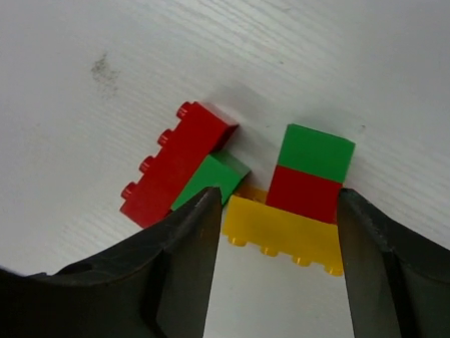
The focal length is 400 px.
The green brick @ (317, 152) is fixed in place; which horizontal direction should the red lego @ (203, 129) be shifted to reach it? right
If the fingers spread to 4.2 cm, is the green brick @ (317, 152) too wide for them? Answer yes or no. No
